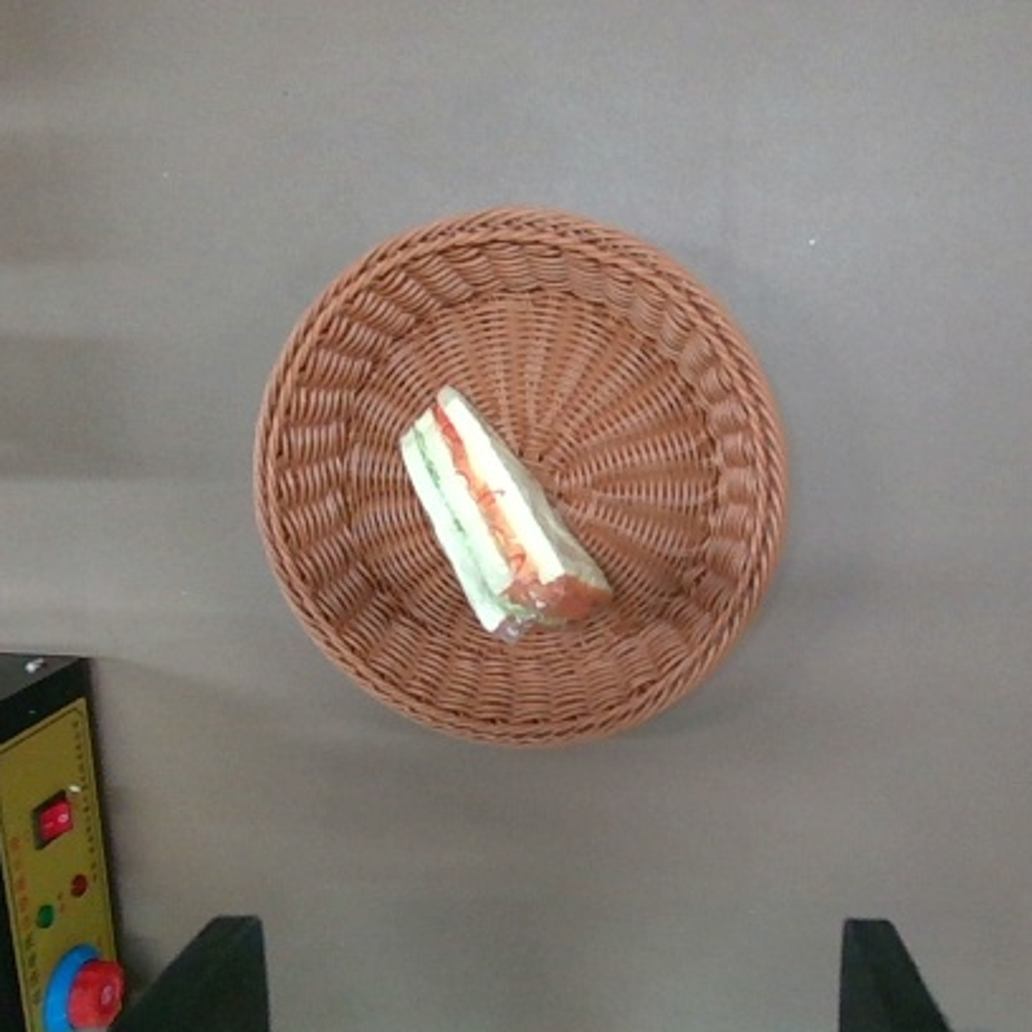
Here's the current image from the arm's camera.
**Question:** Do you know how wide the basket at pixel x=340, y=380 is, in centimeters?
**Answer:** approximately 29.0 centimeters

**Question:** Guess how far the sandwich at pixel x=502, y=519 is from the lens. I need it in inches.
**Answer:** approximately 19.6 inches

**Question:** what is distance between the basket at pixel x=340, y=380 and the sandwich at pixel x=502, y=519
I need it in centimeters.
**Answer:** approximately 13.9 centimeters

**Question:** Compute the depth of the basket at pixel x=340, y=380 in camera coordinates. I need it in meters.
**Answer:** approximately 0.551 meters

